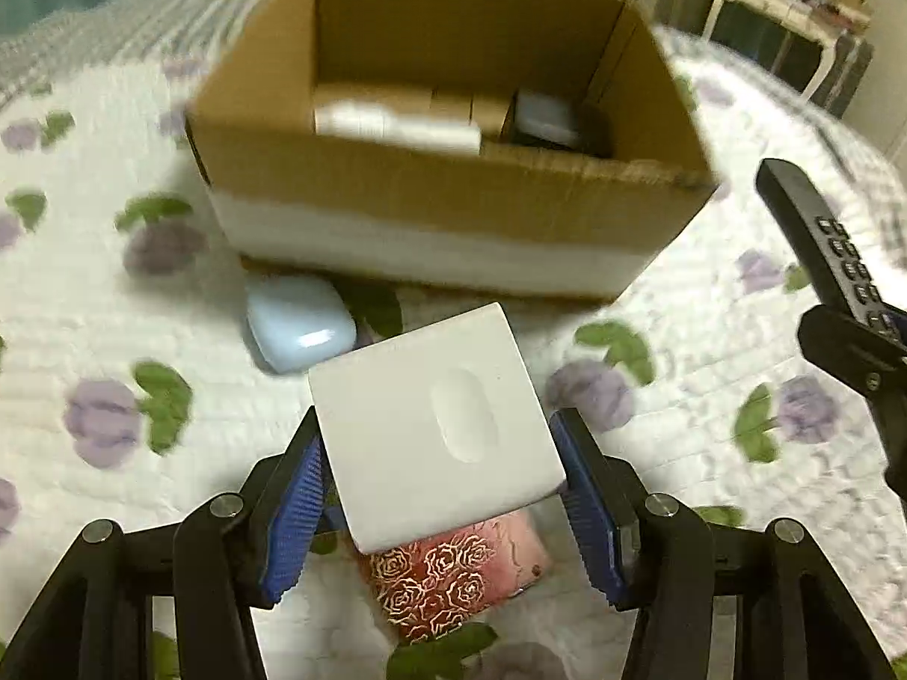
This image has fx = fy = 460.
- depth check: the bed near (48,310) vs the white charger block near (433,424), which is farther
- the bed
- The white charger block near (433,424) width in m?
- 0.047 m
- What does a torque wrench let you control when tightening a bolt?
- It lets you control how much twisting force is applied to the bolt.
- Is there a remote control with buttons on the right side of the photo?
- Yes, there is.
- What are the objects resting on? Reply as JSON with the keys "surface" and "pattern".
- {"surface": "white quilted fabric", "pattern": "purple flowers with green leaves"}
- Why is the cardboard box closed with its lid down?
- The cardboard box is actually open at the top, with a few items visible inside.
